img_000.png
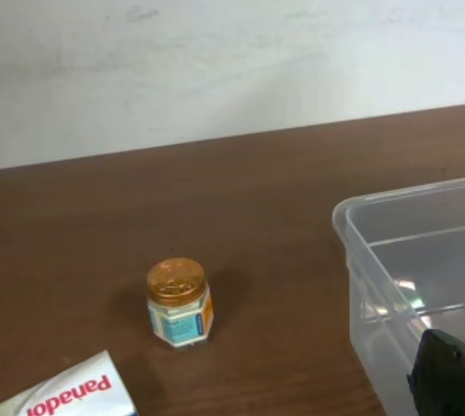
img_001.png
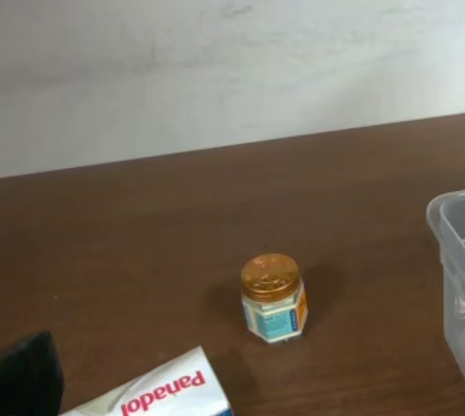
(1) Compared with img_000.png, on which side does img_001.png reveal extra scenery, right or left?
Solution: left
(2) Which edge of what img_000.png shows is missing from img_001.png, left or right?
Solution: right
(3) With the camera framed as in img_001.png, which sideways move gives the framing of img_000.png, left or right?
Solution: right
